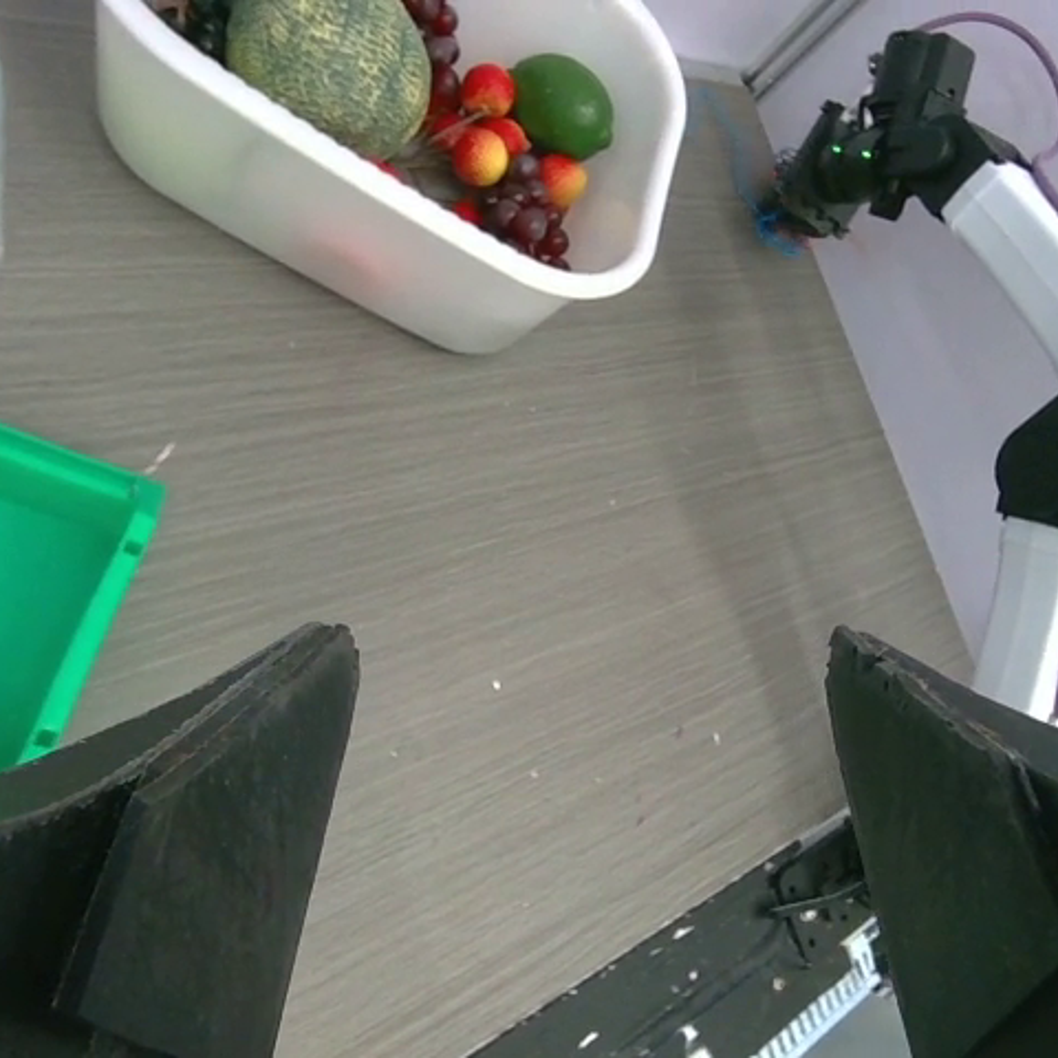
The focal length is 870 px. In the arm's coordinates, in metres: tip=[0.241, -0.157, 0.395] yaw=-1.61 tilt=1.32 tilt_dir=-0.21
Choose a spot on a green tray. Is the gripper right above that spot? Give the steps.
Green tray: pixel (25, 534)
Going straight down, the gripper lands at: (190, 804)
Offset right in the picture ≈ -0.100 m
Offset up in the picture ≈ 0.125 m
Picture right, in the arm's axes = (cos(yaw), sin(yaw)) = (cos(-1.61), sin(-1.61)) = (-0.039, -0.999)
Picture up, in the arm's axes = (-sin(yaw), cos(yaw)) = (0.999, -0.039)
Move = offset right · picture right + offset up · picture up = -0.100 · (-0.039, -0.999) + 0.125 · (0.999, -0.039) = (0.129, 0.095) m
New position = tip + move = (0.241, -0.157) + (0.129, 0.095) = (0.370, -0.062) m
Distance to move = √(0.129² + 0.095²) = 0.160 m
Lined up (within 0.02 m)? 0.160 ≥ 0.02, so no
